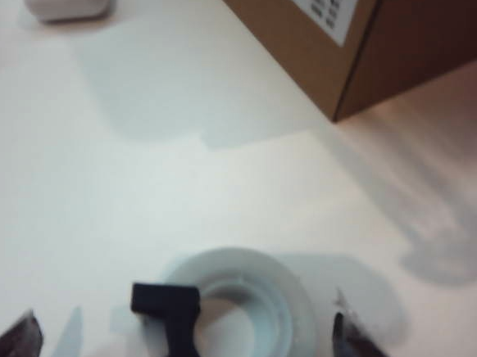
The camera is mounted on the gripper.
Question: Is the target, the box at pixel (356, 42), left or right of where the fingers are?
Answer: Right

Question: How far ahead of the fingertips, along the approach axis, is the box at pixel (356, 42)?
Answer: 72 millimetres

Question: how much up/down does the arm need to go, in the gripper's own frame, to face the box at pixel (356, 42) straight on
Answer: 58 millimetres up

